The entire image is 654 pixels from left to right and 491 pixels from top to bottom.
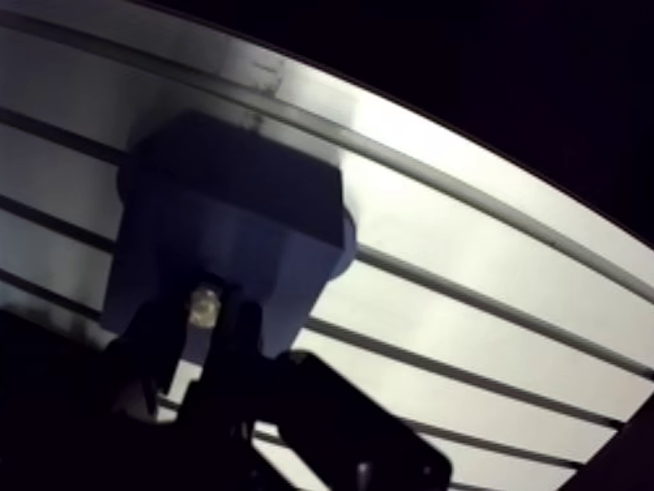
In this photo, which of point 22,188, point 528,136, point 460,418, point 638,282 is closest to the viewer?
point 22,188

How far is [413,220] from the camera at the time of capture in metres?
0.241

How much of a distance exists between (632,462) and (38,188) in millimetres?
2381

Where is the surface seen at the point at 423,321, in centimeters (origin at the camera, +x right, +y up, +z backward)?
(5.3, -4.2, -26.9)

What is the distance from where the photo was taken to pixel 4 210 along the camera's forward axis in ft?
0.775

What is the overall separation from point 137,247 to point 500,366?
0.222 m

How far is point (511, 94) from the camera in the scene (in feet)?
3.103

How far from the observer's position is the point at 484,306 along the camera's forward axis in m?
0.272

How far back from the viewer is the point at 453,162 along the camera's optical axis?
228 millimetres

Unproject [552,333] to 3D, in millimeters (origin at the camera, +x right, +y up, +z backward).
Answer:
(139, -53, -282)

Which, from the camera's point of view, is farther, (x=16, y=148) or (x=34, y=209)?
(x=34, y=209)

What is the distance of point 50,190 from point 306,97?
0.460ft

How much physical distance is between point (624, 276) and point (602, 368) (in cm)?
6.8

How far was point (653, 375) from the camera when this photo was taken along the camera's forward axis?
305 millimetres

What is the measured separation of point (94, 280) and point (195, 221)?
130 millimetres

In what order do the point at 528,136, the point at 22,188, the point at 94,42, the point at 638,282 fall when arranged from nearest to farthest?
the point at 94,42
the point at 22,188
the point at 638,282
the point at 528,136

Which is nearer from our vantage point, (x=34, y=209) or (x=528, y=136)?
(x=34, y=209)

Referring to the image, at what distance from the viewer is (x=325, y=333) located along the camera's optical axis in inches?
10.82

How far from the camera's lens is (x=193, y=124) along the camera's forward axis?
8.10 inches

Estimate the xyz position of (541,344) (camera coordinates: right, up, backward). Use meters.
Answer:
(0.130, -0.058, -0.279)

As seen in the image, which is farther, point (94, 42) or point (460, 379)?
point (460, 379)

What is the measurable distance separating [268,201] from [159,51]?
9.5 centimetres

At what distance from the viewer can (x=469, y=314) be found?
0.880ft
